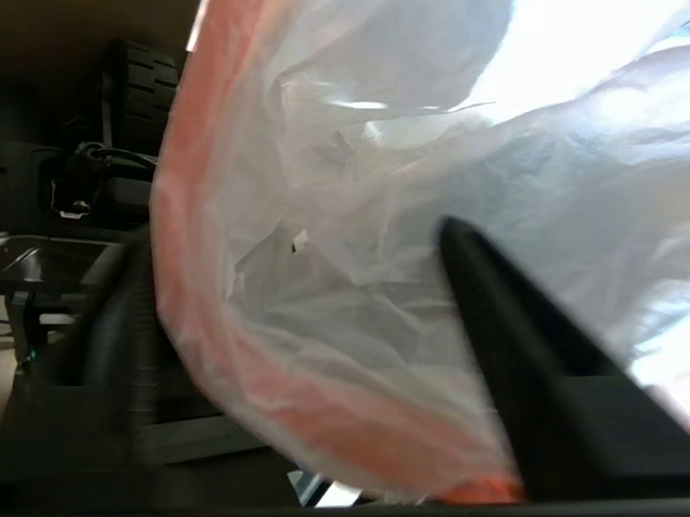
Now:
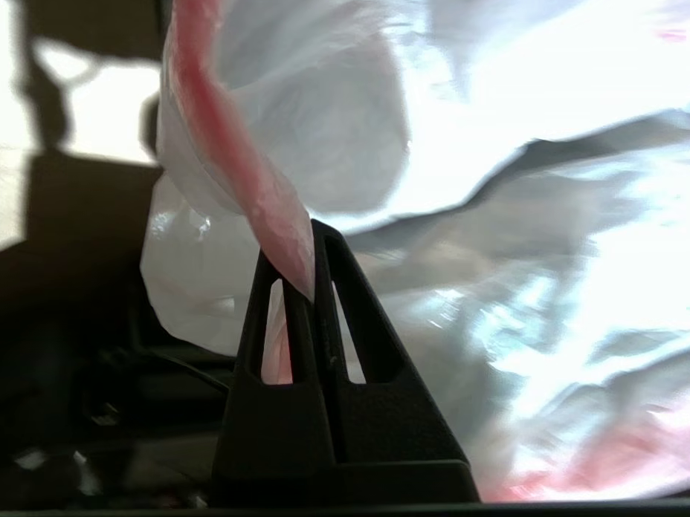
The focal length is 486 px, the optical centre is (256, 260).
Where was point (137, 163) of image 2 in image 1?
out of view
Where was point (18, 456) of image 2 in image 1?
out of view
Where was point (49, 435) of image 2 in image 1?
[15, 220]
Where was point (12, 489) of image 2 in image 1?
out of view
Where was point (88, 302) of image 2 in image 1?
[49, 85]
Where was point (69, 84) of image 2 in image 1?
out of view
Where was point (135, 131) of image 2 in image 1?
out of view
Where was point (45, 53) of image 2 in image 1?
out of view
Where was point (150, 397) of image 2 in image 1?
[124, 201]
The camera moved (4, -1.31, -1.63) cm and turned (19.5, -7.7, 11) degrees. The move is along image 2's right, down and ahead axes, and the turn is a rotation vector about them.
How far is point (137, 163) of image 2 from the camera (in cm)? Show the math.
In image 1: out of view, so can't triangulate
Depth by eye ≈ 50.3 cm
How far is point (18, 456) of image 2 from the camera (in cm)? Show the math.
In image 1: out of view, so can't triangulate
Depth by eye ≈ 35.3 cm
